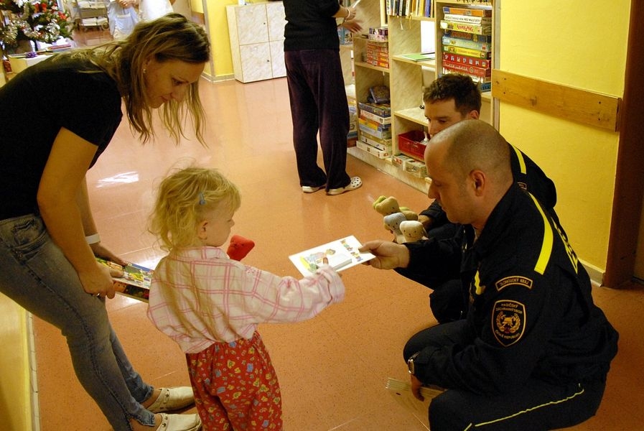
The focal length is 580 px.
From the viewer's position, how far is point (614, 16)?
2.51 m

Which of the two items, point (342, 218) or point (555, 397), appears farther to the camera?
point (342, 218)

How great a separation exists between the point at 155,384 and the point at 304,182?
2.35 meters

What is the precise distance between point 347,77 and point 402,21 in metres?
1.40

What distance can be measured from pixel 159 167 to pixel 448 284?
370 centimetres

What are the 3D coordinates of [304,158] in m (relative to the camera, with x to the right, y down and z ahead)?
(-0.14, -0.44, 4.52)

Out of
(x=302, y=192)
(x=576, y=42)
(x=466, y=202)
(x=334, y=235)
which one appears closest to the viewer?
(x=466, y=202)

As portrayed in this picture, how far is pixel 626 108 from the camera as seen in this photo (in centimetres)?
258

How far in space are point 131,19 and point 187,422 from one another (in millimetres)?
6475

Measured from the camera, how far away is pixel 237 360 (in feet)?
5.51

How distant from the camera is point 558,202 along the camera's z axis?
3049 mm

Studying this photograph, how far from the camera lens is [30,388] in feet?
8.24

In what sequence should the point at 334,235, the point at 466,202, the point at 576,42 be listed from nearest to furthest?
the point at 466,202 < the point at 576,42 < the point at 334,235

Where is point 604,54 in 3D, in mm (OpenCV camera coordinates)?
(1257, -716, 2600)

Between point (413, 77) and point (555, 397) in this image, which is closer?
point (555, 397)

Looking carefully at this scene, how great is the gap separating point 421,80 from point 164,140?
2.95 m

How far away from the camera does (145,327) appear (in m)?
2.96

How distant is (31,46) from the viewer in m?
5.41

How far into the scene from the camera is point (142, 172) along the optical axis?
5.25m

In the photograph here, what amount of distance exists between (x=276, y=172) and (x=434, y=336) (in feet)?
10.4

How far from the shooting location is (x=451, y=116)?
2434 mm

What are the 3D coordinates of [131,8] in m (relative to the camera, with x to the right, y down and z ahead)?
(-2.39, -2.60, 7.34)

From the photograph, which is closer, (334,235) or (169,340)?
(169,340)
